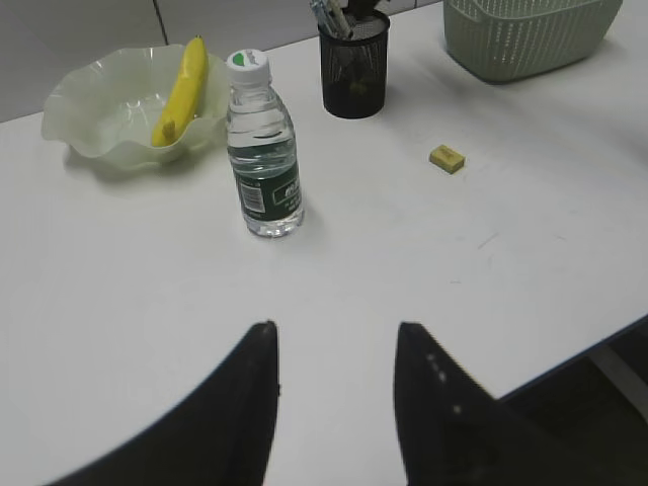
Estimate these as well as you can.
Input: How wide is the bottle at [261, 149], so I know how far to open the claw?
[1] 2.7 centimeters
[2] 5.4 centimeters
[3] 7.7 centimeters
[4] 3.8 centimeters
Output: 2
